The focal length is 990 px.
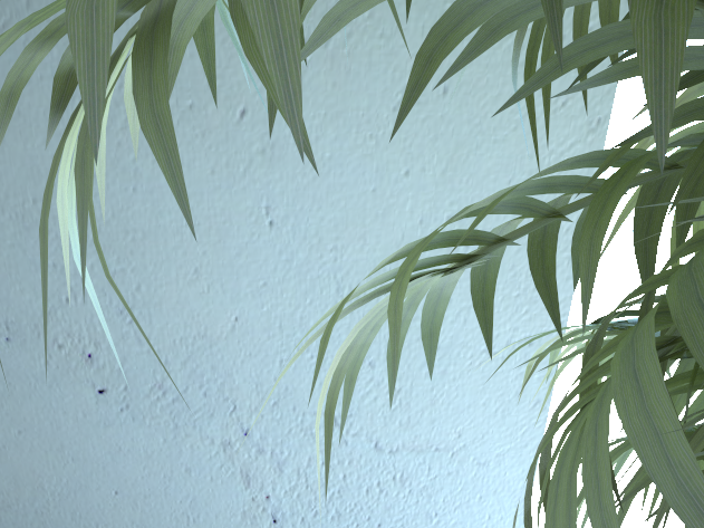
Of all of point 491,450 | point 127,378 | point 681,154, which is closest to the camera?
point 681,154

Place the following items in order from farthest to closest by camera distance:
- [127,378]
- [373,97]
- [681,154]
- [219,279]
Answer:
[127,378] > [219,279] > [373,97] > [681,154]

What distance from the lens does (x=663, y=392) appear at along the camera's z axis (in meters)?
0.21

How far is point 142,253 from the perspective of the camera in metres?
1.40

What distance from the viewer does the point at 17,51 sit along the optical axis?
1.23 m

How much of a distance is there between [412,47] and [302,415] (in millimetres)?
627

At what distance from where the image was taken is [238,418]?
1.57m

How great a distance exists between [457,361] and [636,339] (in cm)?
131

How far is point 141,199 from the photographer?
4.43ft

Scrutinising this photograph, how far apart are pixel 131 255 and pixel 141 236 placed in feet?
0.12

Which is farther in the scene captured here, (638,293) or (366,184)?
(366,184)

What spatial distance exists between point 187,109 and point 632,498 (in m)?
0.94

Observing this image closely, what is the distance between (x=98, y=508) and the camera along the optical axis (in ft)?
5.48

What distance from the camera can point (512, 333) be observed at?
59.2 inches

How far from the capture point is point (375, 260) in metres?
1.42

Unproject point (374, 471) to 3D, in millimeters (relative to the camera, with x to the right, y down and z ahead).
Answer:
(37, 349, 1651)

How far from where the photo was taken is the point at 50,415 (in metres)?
1.55

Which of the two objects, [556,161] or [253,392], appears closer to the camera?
[556,161]

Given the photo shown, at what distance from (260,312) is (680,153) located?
1091 mm

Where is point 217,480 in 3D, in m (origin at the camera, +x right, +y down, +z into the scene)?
(-0.23, 0.36, 1.65)

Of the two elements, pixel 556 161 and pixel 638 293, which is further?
pixel 556 161

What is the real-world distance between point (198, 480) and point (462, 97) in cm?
79

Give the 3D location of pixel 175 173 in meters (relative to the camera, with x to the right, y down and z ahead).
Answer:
(-0.04, -0.02, 0.25)
